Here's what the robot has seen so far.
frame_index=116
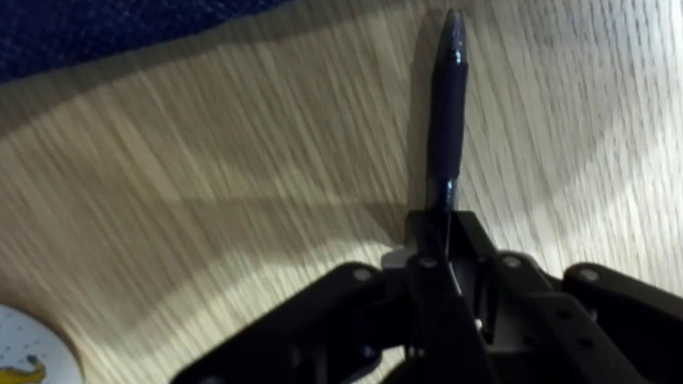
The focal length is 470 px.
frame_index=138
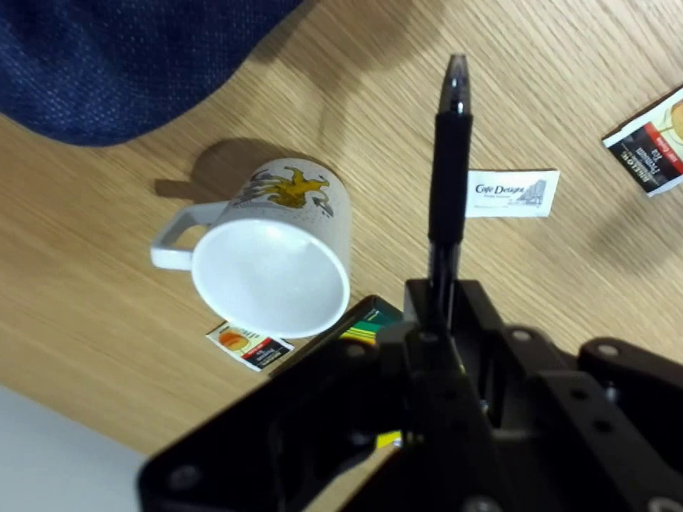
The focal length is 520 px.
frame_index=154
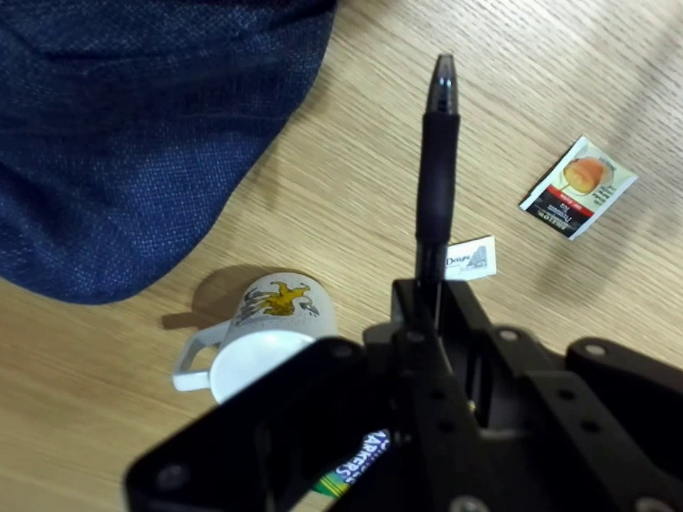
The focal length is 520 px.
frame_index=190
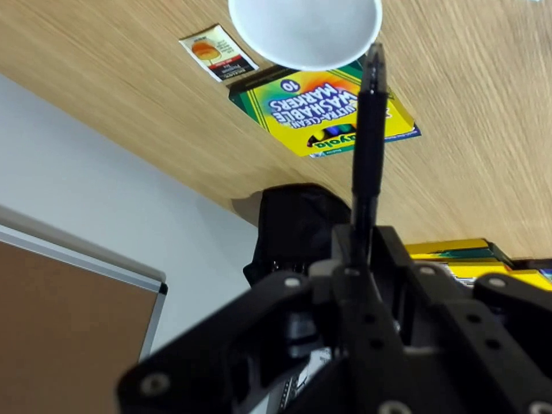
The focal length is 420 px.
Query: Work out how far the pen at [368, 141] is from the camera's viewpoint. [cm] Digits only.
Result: 15.3
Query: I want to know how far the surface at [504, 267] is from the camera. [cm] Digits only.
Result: 79.7
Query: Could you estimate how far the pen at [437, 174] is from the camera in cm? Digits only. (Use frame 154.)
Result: 15.5
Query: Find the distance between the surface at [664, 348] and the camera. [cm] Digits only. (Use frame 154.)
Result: 46.2
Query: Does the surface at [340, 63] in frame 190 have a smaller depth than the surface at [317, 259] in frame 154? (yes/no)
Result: yes
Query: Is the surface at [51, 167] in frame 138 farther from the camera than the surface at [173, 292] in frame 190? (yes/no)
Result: no
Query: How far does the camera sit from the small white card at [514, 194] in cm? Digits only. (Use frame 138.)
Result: 34.0
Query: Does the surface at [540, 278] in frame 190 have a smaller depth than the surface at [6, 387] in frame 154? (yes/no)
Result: no
